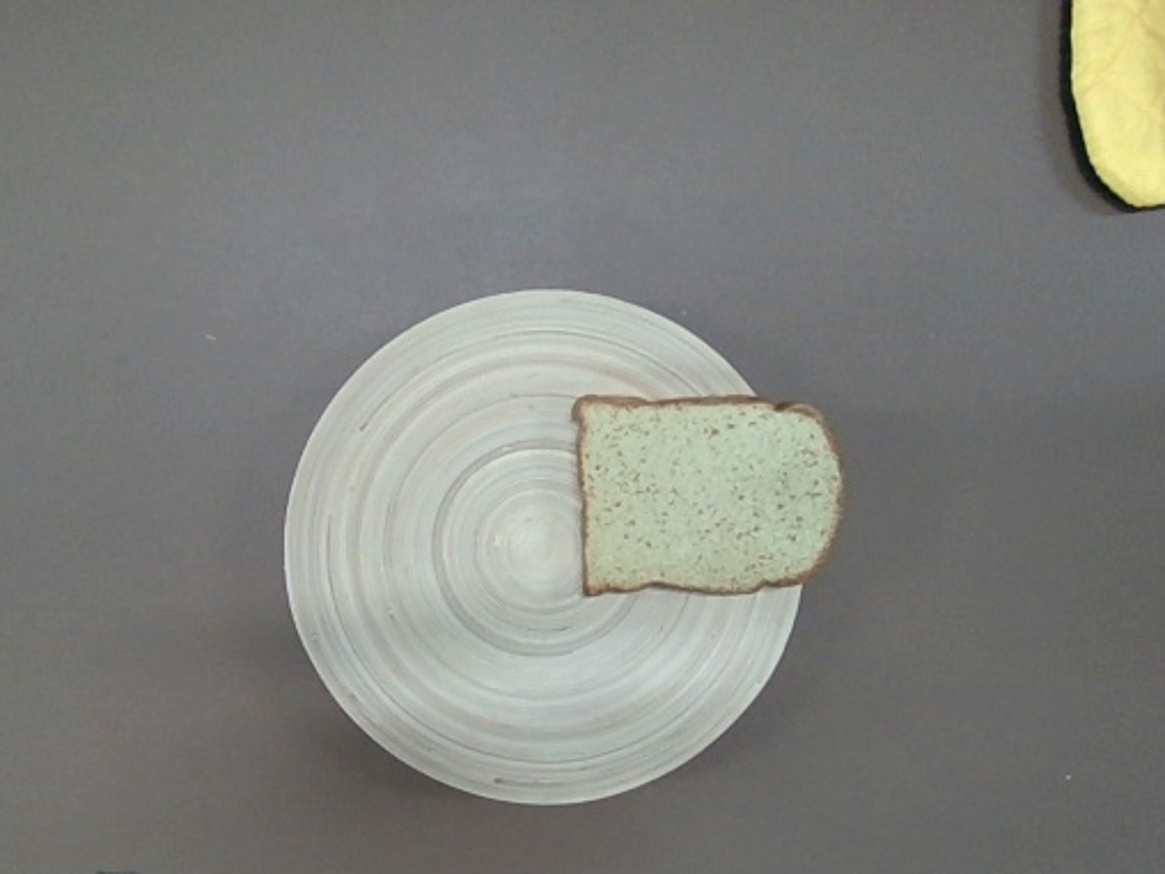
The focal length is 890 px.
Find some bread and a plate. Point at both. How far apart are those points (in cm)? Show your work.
Bread: pixel (712, 494), depth ≈ 48.9 cm
Plate: pixel (446, 620), depth ≈ 54.4 cm
Gap across the image ≈ 16.4 cm
Depth gap = 54.4 - 48.9 = 5.5 cm
Total distance = √(gap across the image² + depth gap²) = √(16.4² + 5.5²) = 17.3 cm
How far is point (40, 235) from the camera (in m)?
0.517
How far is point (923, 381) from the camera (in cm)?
51.8
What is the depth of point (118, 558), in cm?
54.9
